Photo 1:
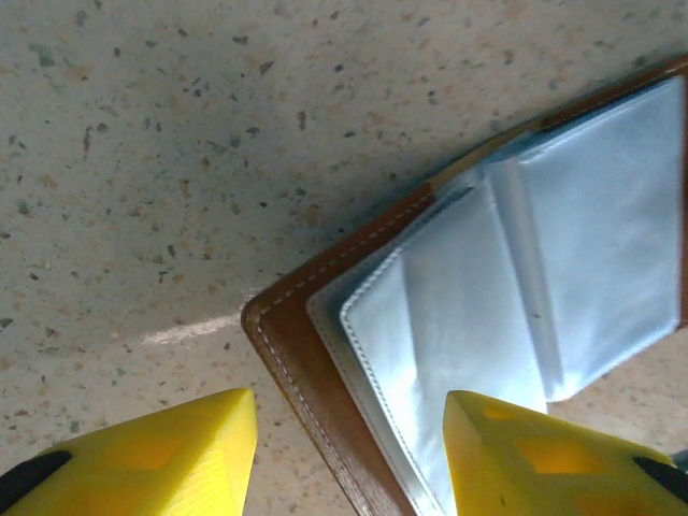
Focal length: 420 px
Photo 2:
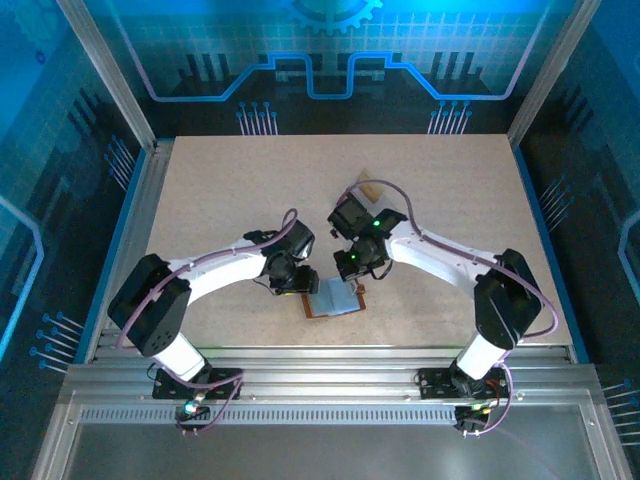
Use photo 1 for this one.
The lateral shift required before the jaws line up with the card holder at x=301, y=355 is 1 cm left.
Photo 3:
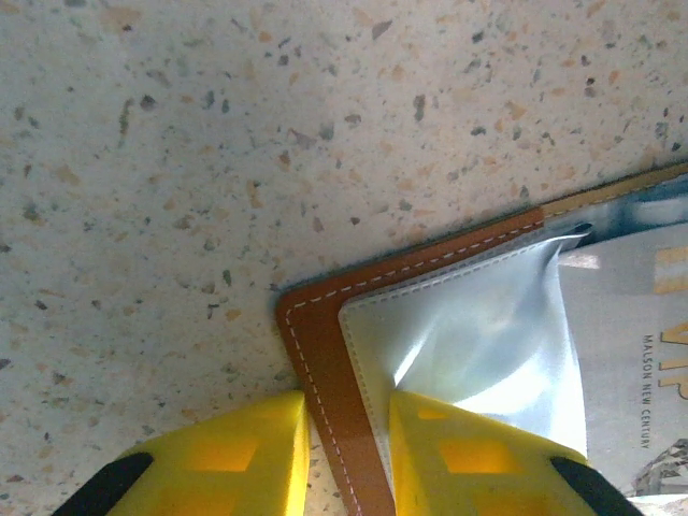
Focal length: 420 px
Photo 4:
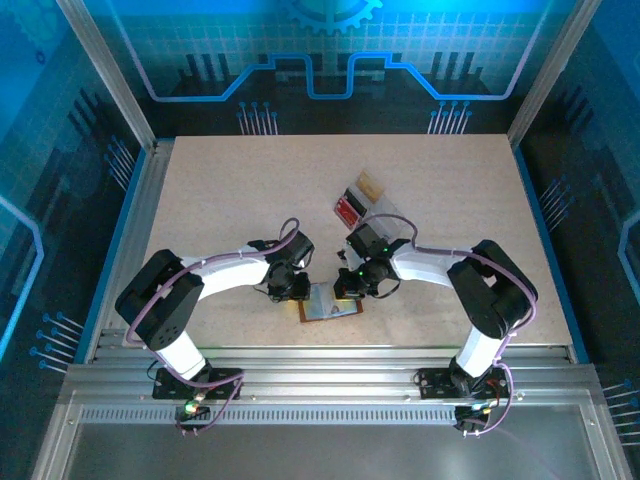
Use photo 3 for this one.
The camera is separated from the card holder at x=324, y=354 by 8 cm.
